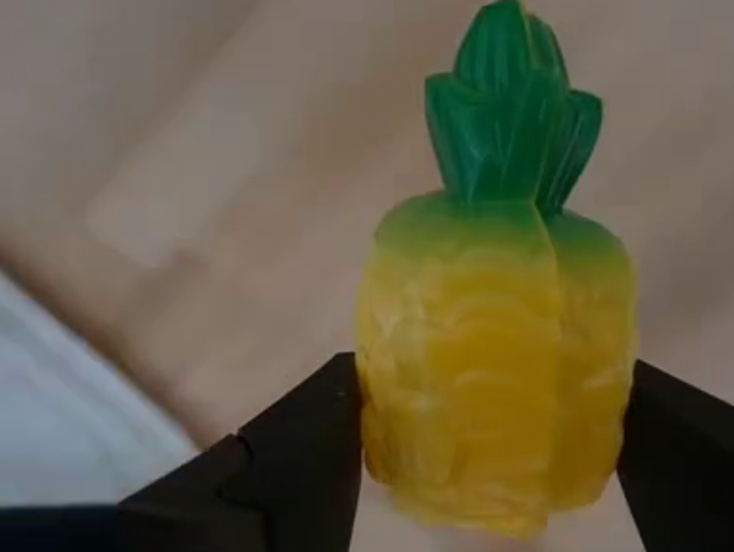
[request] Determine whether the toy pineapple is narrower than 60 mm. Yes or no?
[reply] yes
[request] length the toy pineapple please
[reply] 77 mm
